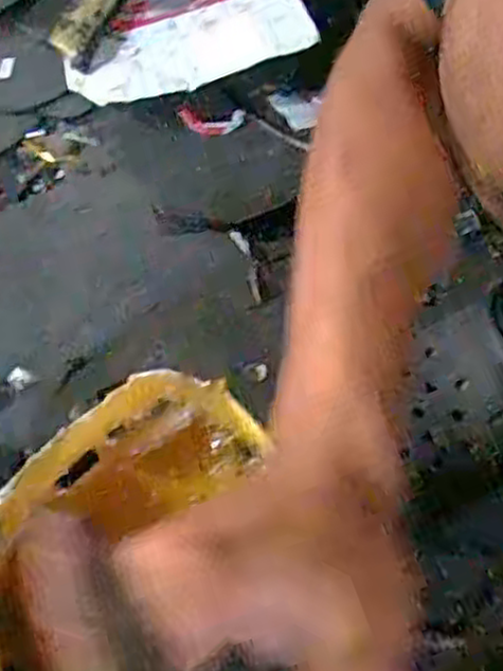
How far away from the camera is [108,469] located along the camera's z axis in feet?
1.584

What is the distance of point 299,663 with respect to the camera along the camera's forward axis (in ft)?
0.737

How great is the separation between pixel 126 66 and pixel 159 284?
0.706ft

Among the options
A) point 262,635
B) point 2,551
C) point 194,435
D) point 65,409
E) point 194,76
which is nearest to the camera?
point 262,635

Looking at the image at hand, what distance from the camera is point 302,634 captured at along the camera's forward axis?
228 mm

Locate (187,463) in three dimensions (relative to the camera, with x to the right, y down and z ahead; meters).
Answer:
(-0.039, 0.076, 0.488)

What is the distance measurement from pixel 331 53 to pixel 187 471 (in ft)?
1.301

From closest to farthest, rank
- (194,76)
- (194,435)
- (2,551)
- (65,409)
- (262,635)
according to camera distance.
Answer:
(262,635) < (2,551) < (194,435) < (65,409) < (194,76)

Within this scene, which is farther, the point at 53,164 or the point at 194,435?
the point at 53,164

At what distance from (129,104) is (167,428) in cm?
30.8

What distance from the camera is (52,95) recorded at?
2.278 feet

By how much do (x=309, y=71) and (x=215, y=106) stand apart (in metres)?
0.088

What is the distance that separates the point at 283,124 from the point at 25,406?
319 millimetres

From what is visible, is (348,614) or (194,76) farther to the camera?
(194,76)

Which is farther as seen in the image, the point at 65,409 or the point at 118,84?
the point at 118,84

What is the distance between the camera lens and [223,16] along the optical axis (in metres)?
0.704

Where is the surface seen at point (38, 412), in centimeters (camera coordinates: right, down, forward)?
(-15.6, 5.5, 57.7)

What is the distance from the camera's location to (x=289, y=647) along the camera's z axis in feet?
0.740

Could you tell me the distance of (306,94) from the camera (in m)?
0.671

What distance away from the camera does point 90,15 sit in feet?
2.305

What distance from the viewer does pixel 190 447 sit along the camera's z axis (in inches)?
19.30

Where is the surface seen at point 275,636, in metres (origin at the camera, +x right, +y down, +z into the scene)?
(0.006, 0.081, 0.226)

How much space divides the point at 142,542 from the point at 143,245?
43.2cm
